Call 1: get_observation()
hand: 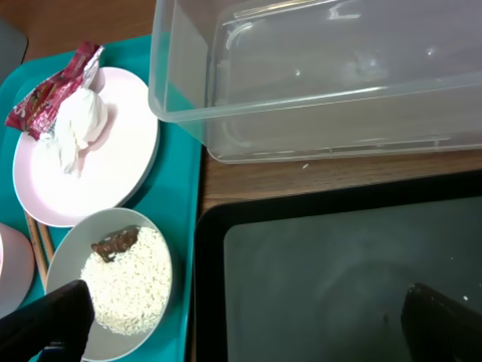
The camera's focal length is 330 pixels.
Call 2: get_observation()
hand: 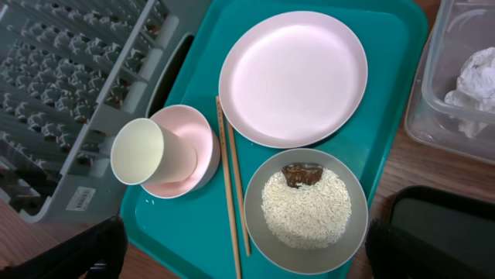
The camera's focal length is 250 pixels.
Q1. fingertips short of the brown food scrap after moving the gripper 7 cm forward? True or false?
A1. true

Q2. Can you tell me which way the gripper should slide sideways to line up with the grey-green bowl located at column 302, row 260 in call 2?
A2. right

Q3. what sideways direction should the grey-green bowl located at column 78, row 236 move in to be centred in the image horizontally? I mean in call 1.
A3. right

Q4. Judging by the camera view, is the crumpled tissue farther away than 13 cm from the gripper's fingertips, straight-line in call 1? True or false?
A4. true

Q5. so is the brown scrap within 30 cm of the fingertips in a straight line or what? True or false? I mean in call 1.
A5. true

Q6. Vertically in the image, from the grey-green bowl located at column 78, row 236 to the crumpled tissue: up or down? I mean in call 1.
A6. up

